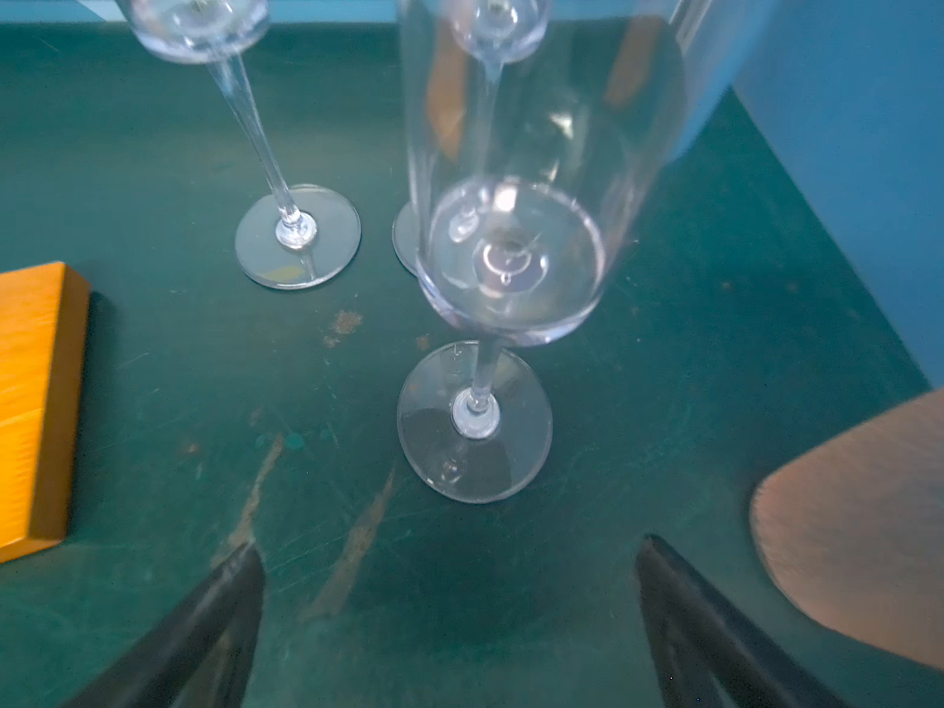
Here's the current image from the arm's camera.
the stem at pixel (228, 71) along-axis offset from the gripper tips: 11 centimeters
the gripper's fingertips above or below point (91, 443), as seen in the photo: below
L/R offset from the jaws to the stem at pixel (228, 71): left by 8 centimeters
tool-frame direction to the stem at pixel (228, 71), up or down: up
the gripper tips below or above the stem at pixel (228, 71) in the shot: below
